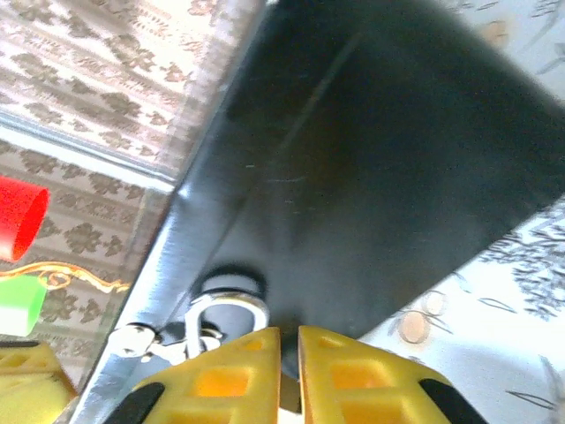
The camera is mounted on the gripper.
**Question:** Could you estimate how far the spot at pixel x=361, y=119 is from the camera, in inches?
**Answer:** 3.0 inches

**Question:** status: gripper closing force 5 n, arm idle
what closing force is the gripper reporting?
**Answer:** 5 n

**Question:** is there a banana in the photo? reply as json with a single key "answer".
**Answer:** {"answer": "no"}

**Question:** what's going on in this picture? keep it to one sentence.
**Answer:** a yellow gripper is reaching toward a dark, shiny box-like object with a metal latch, with patterned surfaces around it and a few colourful items off to the left.

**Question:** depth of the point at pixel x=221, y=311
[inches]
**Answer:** 4.3 inches

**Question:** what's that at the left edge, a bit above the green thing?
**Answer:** it's a red, rounded object that looks like a cup or tube.

